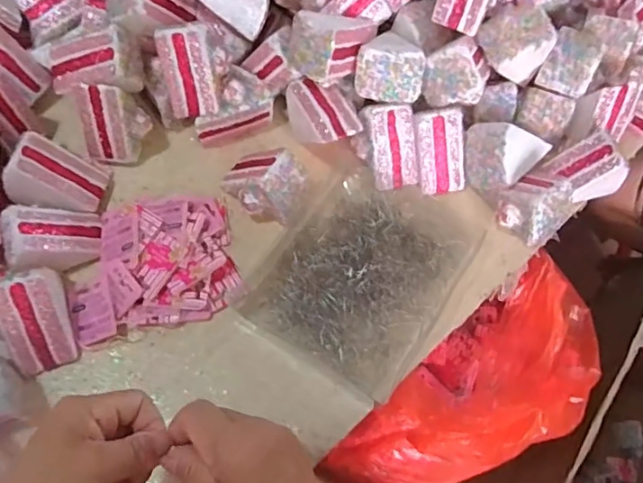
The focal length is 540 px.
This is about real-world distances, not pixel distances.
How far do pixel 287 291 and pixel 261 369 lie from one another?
8.2 centimetres

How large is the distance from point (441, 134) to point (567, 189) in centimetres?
14.3

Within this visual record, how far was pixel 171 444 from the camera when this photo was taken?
33.4cm

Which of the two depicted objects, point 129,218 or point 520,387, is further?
point 520,387

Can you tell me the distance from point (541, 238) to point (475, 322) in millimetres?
189

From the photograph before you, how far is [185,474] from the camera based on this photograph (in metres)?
0.321

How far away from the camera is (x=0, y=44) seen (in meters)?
0.587

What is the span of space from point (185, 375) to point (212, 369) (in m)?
0.026

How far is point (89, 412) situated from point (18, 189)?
12.46 inches

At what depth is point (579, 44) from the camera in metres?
0.594

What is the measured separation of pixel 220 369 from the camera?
1.686 ft

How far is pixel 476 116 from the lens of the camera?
61.5cm

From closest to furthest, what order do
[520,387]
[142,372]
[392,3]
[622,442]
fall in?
[142,372], [392,3], [520,387], [622,442]

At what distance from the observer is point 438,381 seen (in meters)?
0.702

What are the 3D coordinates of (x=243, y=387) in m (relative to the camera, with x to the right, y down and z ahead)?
(-0.074, 0.138, 0.509)

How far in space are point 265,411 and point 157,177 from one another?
0.288 metres

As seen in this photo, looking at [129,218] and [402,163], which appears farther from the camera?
[402,163]

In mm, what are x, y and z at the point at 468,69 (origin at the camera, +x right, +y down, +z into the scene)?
(150, -175, 549)

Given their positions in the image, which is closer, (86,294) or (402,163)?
(86,294)

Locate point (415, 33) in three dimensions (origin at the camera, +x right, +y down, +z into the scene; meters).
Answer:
(0.104, -0.230, 0.597)

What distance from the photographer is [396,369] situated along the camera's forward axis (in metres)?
0.525

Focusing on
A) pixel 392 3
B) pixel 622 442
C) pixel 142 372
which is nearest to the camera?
pixel 142 372

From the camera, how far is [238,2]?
58.5cm
